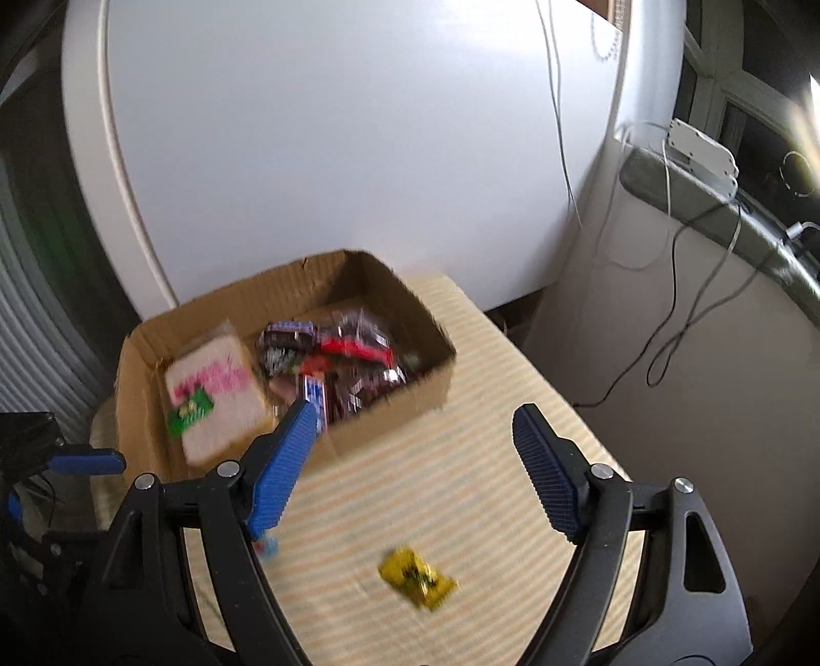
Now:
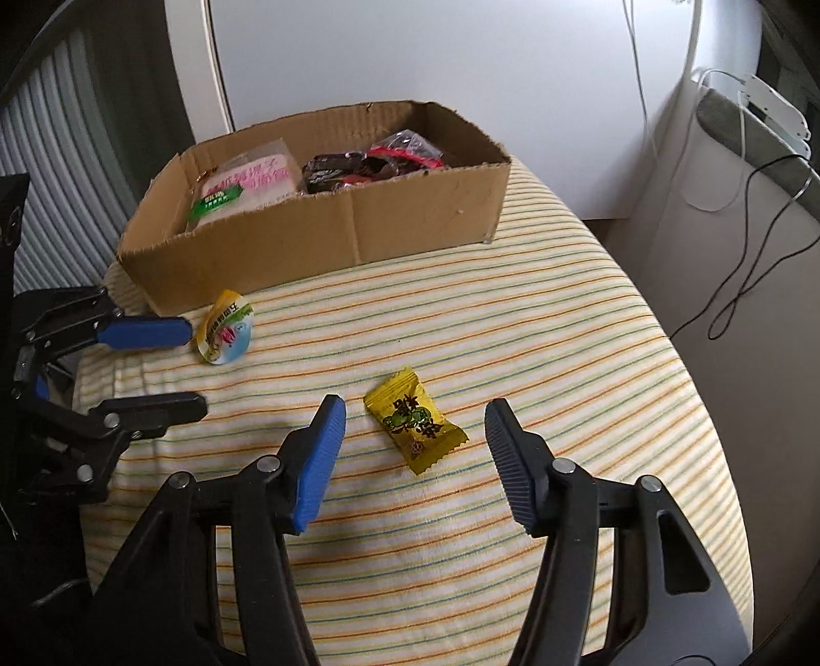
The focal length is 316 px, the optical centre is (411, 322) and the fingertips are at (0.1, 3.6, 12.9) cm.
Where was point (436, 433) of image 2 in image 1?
[437, 586]
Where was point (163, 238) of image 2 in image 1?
[148, 442]
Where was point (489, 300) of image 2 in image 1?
[452, 470]
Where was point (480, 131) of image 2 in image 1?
[421, 306]
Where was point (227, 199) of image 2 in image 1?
[202, 413]
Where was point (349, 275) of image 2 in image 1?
[333, 470]
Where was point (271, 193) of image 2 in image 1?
[242, 405]
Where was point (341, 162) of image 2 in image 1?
[291, 342]
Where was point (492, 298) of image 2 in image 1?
[454, 467]
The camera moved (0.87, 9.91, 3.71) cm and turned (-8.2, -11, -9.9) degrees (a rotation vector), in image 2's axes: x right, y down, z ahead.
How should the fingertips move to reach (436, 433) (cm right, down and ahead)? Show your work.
Same point in image 1: (437, 586)
Lens distortion: too large to triangulate
Depth by eye ≈ 13.0 cm
Right of the camera ≈ 1.1 cm
Down from the camera ≈ 4.8 cm
Offset = (right, down, depth) − fingertips = (1.1, 4.8, 13.0) − (0.1, 3.6, 12.9) = (1.0, 1.2, 0.1) cm
Is that point where the fingertips would close? maybe
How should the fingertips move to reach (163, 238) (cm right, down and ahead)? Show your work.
Same point in image 1: (148, 442)
Lens distortion: too large to triangulate
Depth by eye ≈ 18.3 cm
Right of the camera ≈ -19.4 cm
Down from the camera ≈ -6.6 cm
Offset = (right, down, depth) − fingertips = (-19.4, -6.6, 18.3) − (0.1, 3.6, 12.9) = (-19.5, -10.2, 5.4) cm
Is that point where the fingertips would close? no
